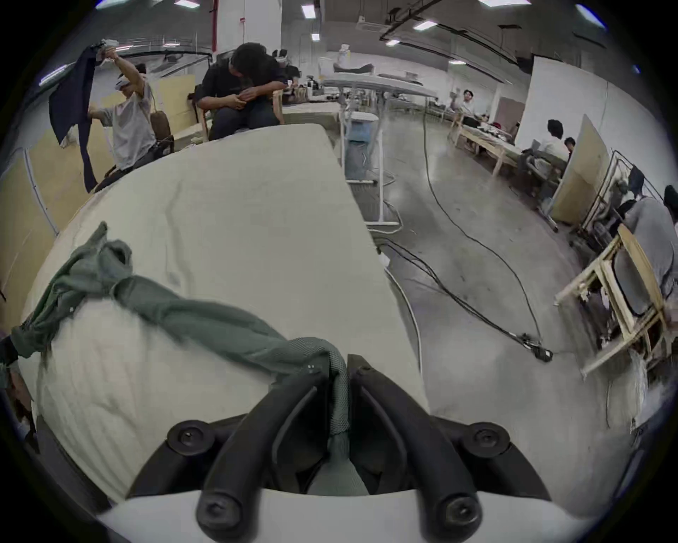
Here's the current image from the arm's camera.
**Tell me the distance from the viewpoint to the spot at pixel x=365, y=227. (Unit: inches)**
11.1

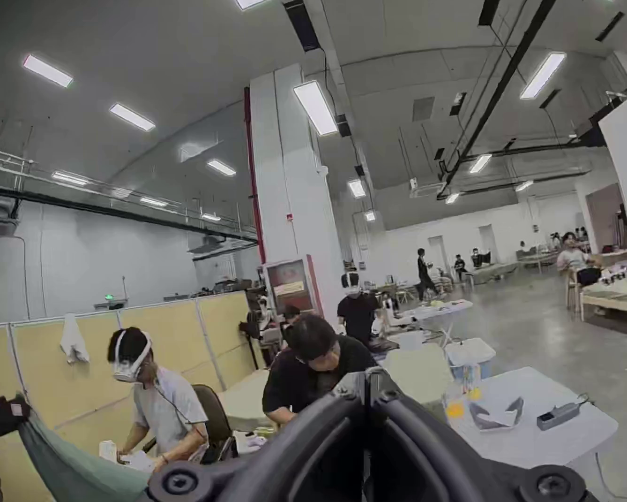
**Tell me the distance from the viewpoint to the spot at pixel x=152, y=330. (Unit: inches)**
82.6

